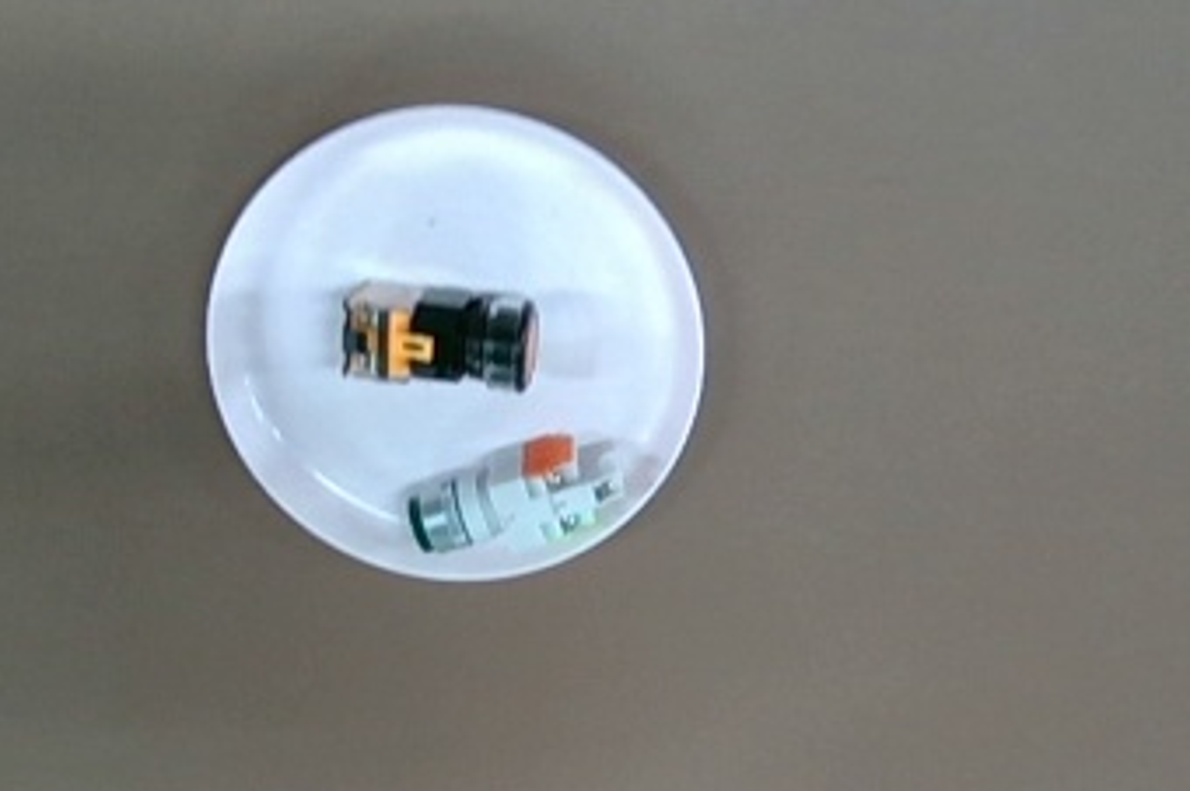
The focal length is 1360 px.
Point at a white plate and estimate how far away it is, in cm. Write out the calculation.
Position in the image: (428, 197)
Edge pixels: (208, 343), (701, 343)
Span in the image = 701 - 208 = 493 px
True span: about 18.4 cm
Distance = focal length * true span / span in the image = 1360 * 18.4 / 493 = 50.8 cm
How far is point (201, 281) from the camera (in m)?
0.506
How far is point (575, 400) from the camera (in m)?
0.534
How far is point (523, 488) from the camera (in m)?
0.519
